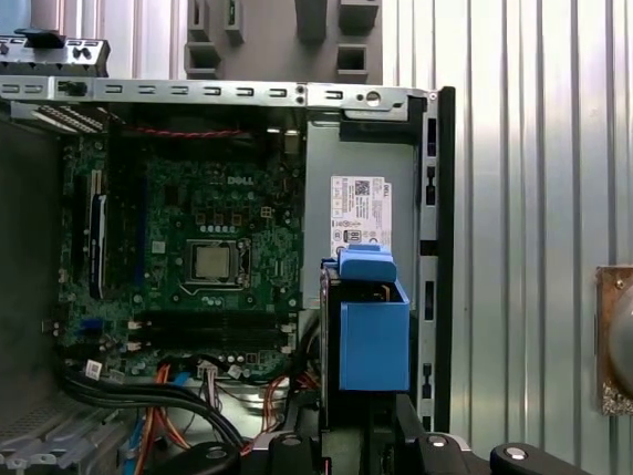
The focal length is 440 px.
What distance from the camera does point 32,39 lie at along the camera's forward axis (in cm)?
33.7

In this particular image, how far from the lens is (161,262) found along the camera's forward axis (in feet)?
1.466

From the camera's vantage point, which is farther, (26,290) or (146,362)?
(146,362)

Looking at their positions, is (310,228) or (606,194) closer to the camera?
(310,228)

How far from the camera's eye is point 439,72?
0.469 meters

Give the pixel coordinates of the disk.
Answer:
(373, 336)

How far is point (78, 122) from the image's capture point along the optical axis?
15.82 inches

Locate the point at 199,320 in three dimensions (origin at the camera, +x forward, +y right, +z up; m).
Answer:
(0.441, -0.116, -0.083)

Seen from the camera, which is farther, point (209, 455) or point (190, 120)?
point (190, 120)

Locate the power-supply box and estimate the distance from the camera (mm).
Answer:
(362,214), 307 mm

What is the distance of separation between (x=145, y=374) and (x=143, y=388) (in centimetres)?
6.5

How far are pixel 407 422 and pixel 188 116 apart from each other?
10.13 inches

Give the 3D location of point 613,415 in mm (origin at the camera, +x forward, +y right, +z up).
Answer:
(459, 322, -193)

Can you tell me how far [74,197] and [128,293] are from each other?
0.366ft

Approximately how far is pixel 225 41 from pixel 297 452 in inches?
17.64

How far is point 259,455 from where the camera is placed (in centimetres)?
11.0

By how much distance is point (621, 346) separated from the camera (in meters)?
0.432

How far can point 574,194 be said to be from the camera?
46.5 centimetres

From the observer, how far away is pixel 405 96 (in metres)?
0.294
